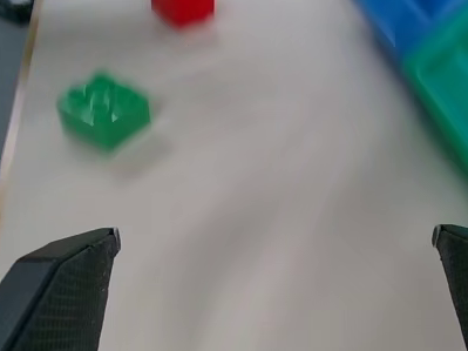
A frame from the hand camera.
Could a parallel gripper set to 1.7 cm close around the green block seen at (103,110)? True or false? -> False
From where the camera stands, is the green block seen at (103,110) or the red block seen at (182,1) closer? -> The green block
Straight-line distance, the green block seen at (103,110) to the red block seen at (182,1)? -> 12.5 cm
